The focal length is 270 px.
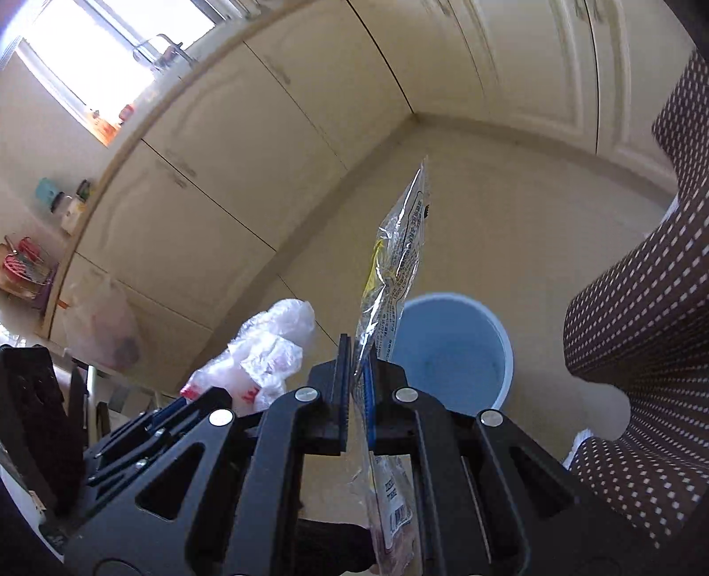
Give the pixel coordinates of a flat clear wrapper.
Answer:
(395,262)

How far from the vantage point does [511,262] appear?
0.645m

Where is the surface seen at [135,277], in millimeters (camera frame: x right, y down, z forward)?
(-760, 12, 717)

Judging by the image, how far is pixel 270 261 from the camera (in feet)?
3.372

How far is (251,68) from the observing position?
627 millimetres

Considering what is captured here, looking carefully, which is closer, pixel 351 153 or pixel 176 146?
pixel 176 146

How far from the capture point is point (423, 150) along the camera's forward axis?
103.4cm

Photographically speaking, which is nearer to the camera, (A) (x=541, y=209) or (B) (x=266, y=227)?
(A) (x=541, y=209)

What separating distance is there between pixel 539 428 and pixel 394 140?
116.0 cm

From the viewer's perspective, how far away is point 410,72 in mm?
853

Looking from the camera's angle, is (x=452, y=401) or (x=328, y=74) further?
(x=328, y=74)

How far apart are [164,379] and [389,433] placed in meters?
1.313

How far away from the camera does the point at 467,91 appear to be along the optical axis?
0.755 m

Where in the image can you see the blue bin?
(461,350)

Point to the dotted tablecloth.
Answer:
[643,319]

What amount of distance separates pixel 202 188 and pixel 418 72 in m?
0.891

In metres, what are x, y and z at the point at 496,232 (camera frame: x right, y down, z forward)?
(0.399, -0.116, 0.704)

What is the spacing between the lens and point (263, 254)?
3.275 feet

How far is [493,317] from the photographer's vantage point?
360mm

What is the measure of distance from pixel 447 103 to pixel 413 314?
0.896 meters
